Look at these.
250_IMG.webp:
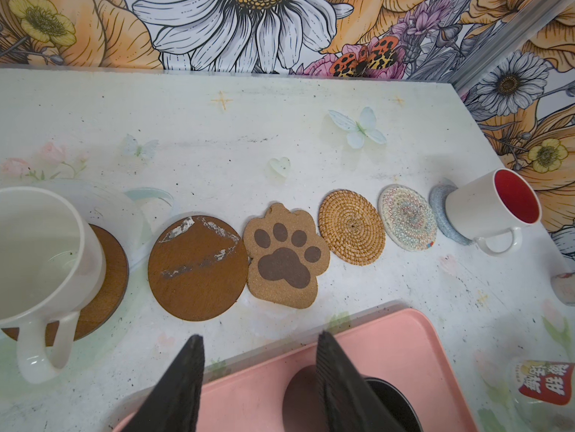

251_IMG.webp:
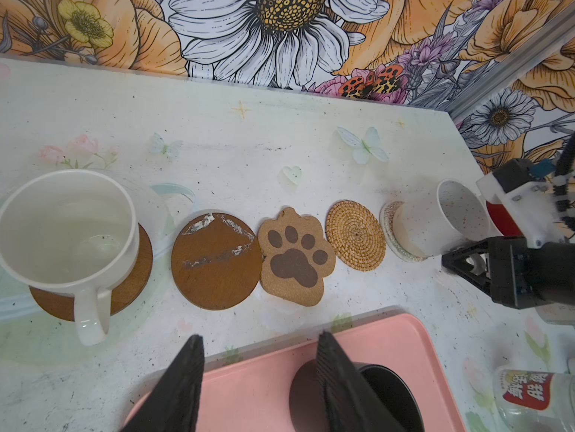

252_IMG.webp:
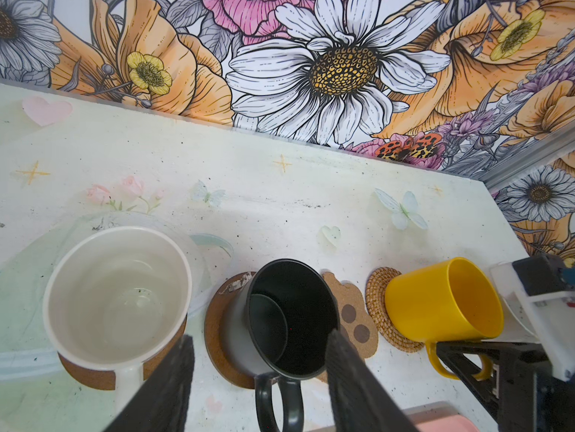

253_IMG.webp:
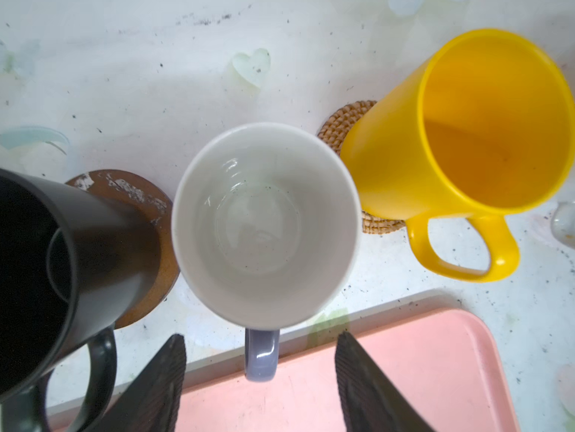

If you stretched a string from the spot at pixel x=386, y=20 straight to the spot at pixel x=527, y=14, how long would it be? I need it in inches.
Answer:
5.8 in.
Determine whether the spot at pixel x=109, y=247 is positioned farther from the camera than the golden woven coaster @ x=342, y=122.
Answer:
No.
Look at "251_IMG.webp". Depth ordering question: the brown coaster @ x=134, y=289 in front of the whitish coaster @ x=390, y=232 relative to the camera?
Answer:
Yes.
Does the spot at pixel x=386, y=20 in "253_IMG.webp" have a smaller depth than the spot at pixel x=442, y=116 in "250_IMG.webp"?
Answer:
Yes.
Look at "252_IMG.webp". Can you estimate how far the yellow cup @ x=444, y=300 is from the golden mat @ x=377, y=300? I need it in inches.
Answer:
3.9 in.
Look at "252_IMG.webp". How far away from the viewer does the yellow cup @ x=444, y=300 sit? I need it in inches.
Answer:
11.3 in.
